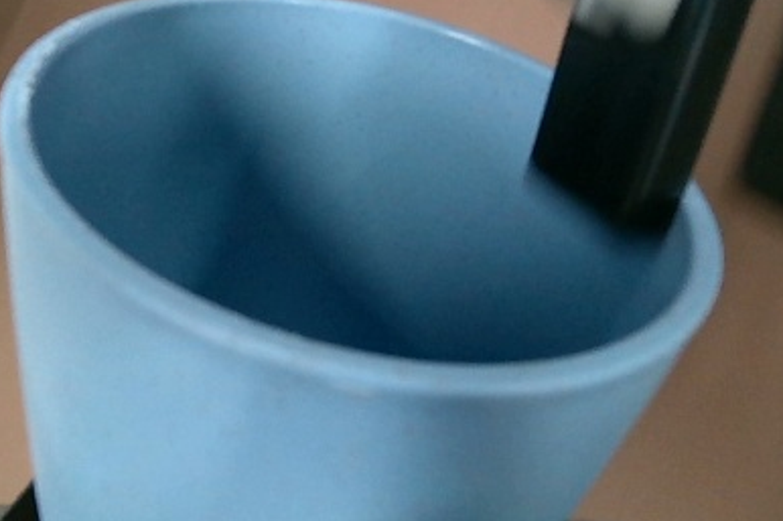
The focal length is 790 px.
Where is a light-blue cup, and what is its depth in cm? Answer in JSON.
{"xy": [337, 359], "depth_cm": 6.4}
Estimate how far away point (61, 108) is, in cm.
9.6
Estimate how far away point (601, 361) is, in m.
0.073
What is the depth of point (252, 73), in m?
0.125
